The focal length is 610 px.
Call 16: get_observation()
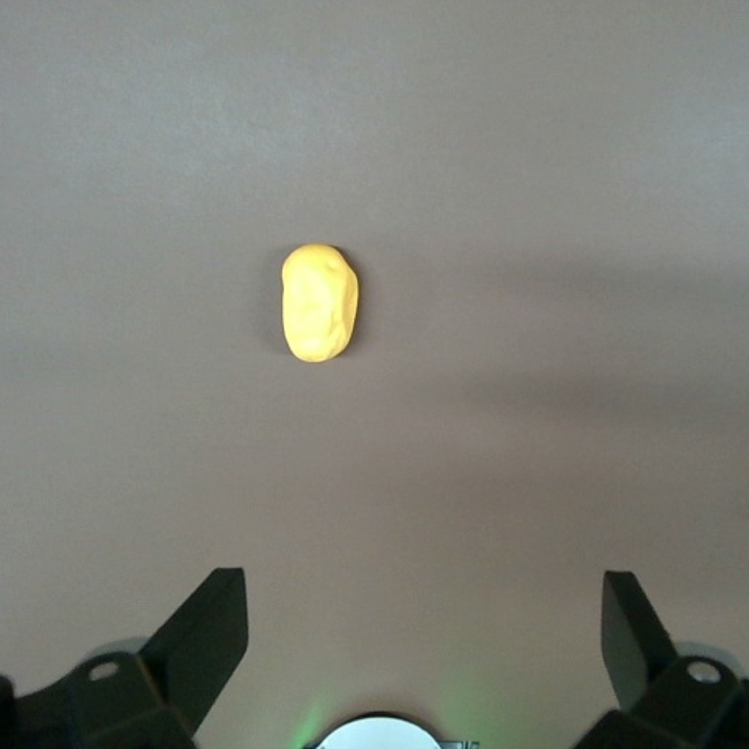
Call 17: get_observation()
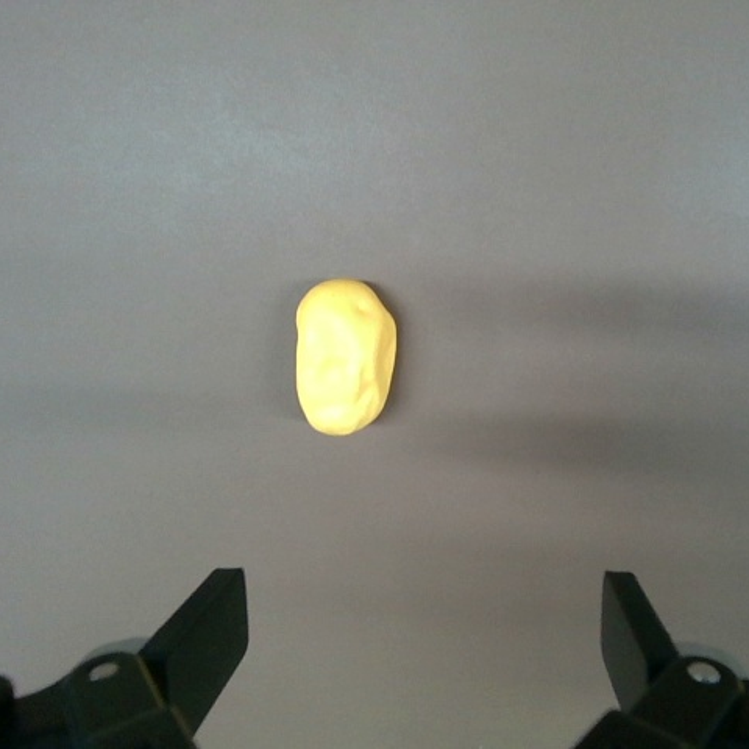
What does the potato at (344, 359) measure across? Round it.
~0.06 m.

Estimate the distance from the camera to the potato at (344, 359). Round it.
~0.34 m.

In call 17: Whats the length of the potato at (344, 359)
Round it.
~0.09 m.

